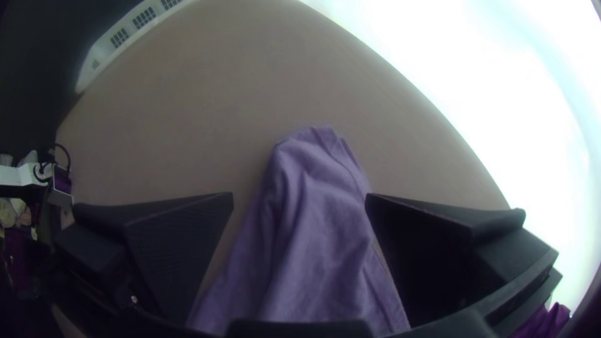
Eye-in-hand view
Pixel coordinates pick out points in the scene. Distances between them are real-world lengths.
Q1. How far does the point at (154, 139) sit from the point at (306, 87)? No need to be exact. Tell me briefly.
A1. About 0.24 m, straight-line.

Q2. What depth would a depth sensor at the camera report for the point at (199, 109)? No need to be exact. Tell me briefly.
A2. Roughly 0.29 m from the viewpoint.

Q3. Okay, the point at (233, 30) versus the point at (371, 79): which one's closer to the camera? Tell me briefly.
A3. The point at (371, 79) is nearer the lens.

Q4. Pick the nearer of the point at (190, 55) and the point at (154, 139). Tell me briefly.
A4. Closer: the point at (154, 139)

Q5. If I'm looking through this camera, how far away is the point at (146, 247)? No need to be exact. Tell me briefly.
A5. Its depth is about 0.04 m.

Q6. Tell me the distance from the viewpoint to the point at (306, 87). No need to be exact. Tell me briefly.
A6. Close to 0.29 m.

